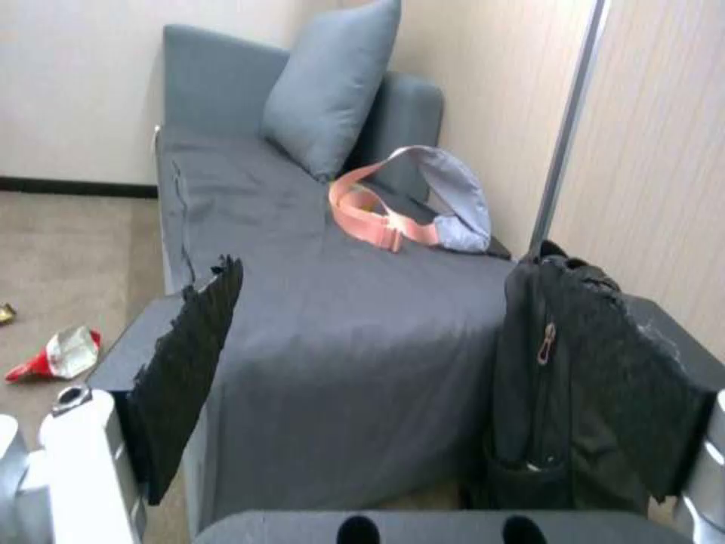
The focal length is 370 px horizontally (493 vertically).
1. If you measured from the camera, would point (422, 503) or point (420, 114) be closer?
Point (422, 503).
2. Camera-to-point (273, 54) range? Round it.
~1.6 m.
3. I need to know: is point (295, 36) over 0.9 m from the camera?
Yes.
4. Point (95, 226) and point (149, 166): which one is nearer to the camera?
Point (95, 226).
5. Camera distance of point (370, 352)? Round it.
~0.5 m.
